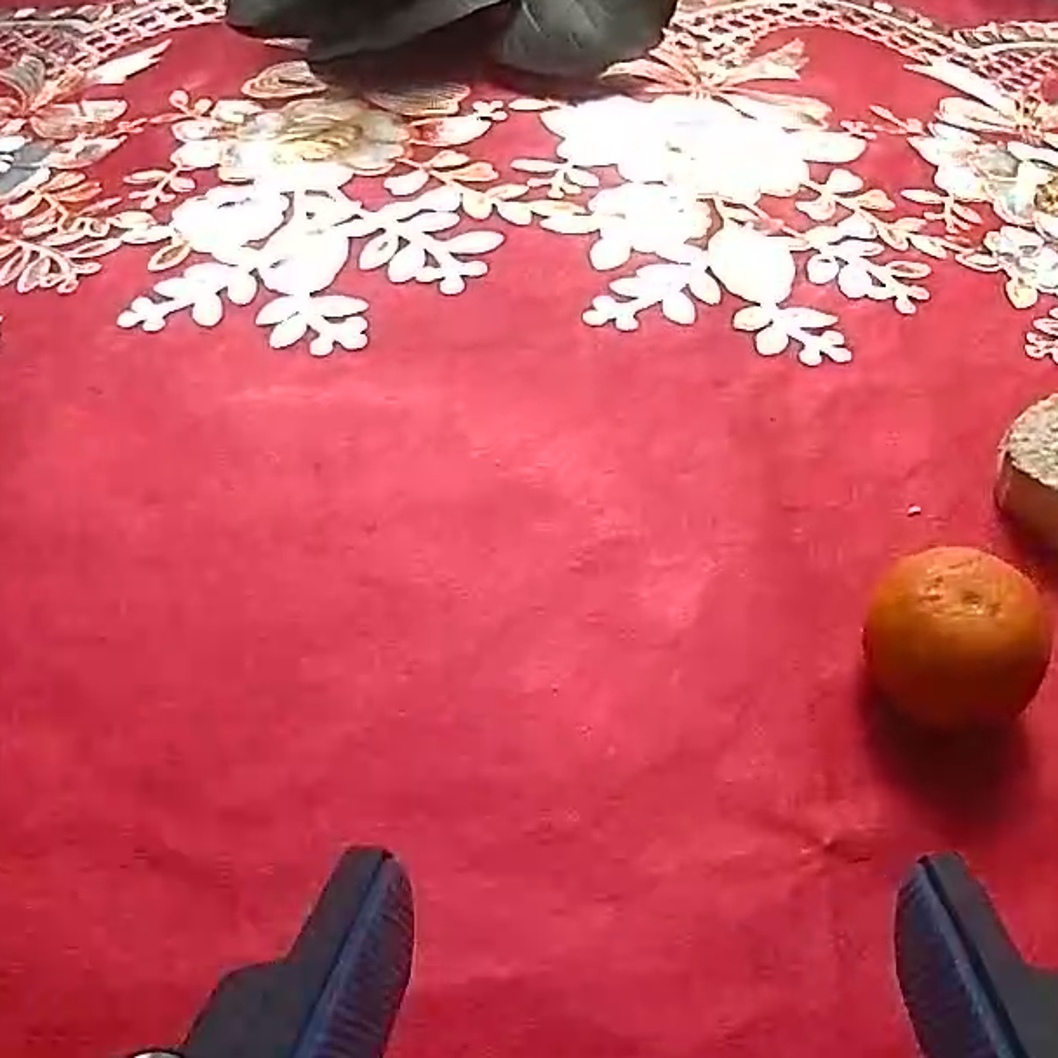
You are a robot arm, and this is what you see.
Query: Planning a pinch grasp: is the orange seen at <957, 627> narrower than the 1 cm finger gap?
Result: No.
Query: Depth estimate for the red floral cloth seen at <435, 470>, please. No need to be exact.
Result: 20 cm.
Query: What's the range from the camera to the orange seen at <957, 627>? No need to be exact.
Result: 17 cm.
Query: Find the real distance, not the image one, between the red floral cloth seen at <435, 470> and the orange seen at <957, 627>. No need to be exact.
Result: 10 cm.
